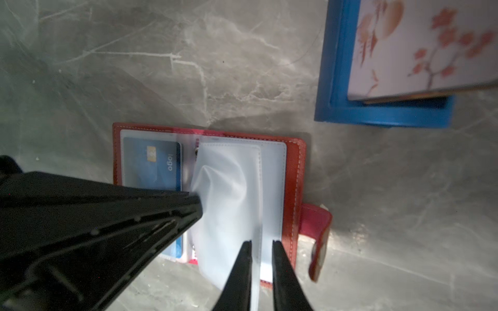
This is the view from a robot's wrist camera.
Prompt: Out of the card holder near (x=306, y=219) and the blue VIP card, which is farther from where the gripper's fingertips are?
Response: blue VIP card

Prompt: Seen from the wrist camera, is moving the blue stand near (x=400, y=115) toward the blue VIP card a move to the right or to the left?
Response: left

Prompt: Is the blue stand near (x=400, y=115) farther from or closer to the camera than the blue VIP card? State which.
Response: closer

